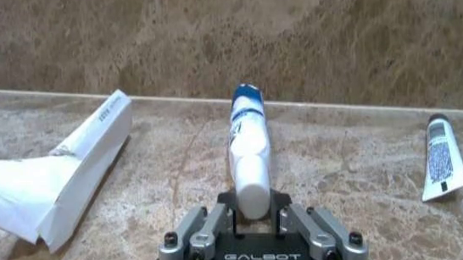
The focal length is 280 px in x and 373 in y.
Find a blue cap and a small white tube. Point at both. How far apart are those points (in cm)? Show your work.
Blue cap: pixel (245, 90), depth ≈ 30.7 cm
Small white tube: pixel (446, 175), depth ≈ 22.6 cm
Difference across the image ≈ 17.5 cm
Depth difference = 30.7 - 22.6 = 8.1 cm
Distance = sqrt(difference across the image^2 + depth difference^2) = sqrt(17.5^2 + 8.1^2) = 19.3 cm
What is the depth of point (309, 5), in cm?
34.1
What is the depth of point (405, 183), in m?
0.24
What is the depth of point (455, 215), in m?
0.21
